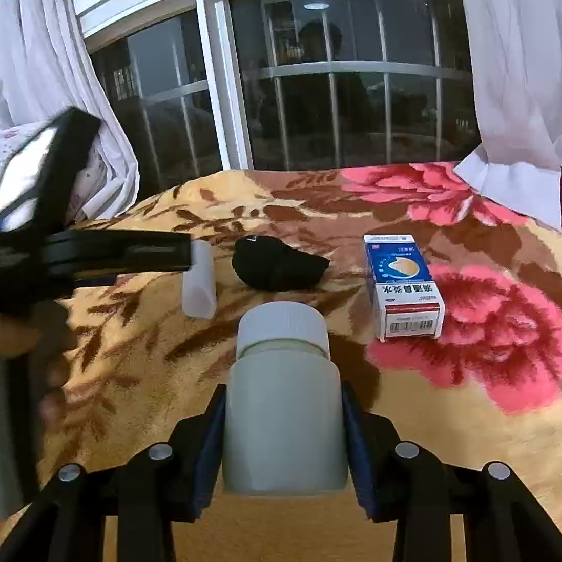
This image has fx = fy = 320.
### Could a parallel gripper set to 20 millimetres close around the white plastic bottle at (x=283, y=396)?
Nope.

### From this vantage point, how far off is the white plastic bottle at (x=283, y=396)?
9.6 centimetres.

